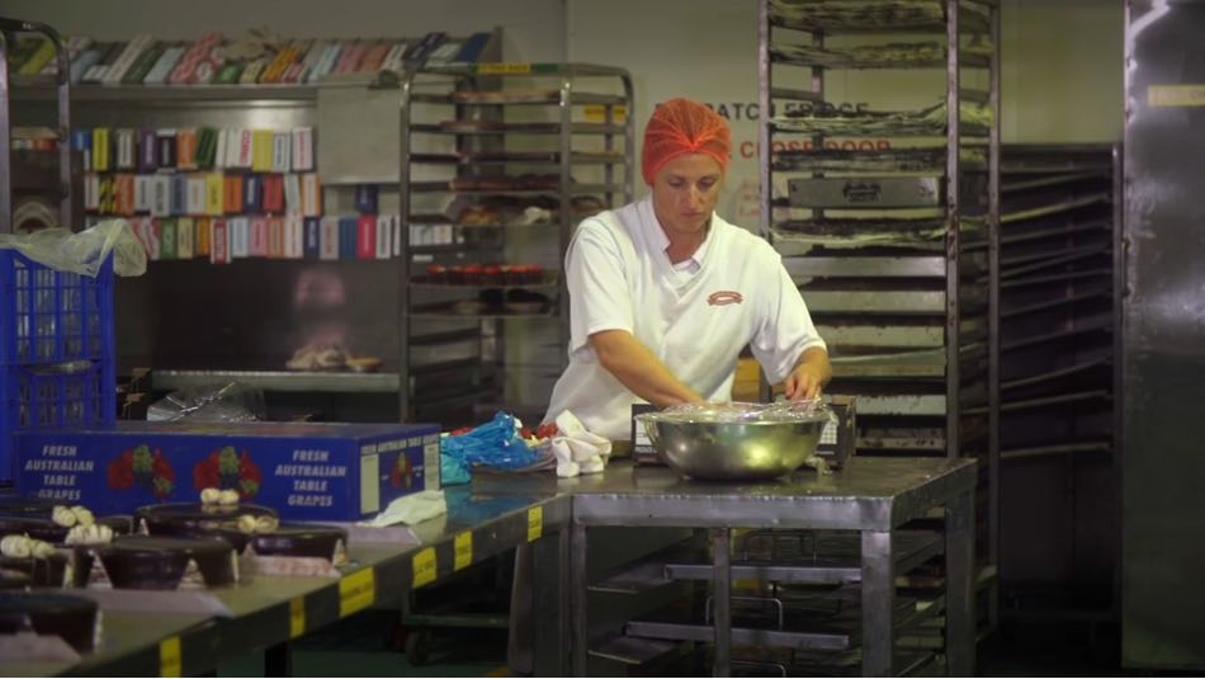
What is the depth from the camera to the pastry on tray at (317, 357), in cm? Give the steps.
Edge pixels: (286, 361), (349, 359)
Actual size parallel to the image plane ≈ 26.2 cm
Apparent size = √((349 - 286)² + (361 - 359)²) = 63 px
Focal length ≈ 1830 px
Distance from the camera = focal length × actual size / apparent size = 1830 × 26.2 / 63 = 761.0 cm
